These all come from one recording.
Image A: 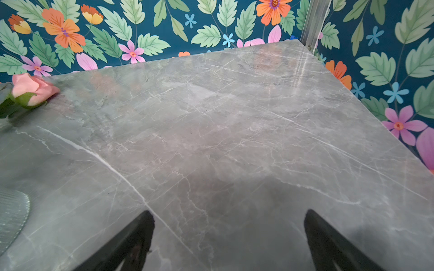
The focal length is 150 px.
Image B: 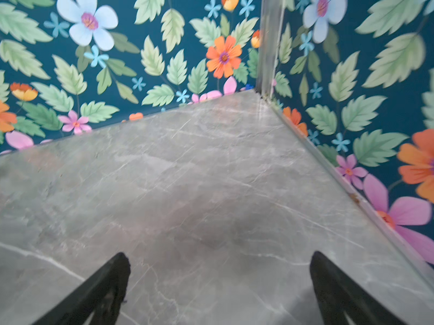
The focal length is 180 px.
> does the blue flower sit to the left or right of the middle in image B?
left
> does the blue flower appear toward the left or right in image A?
right
